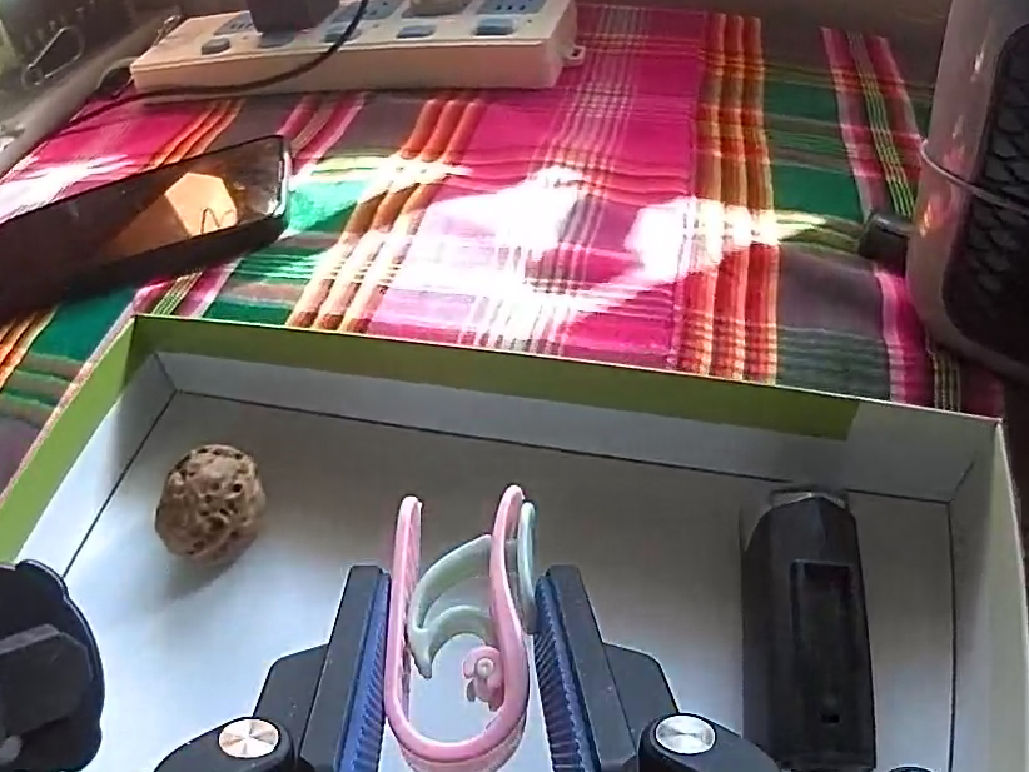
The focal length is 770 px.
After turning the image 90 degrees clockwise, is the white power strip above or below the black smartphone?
below

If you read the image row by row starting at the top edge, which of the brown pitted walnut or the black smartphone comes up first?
the black smartphone

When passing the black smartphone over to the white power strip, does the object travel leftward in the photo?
no

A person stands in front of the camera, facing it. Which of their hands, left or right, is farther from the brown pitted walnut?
left

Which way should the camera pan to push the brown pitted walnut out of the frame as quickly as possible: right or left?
right

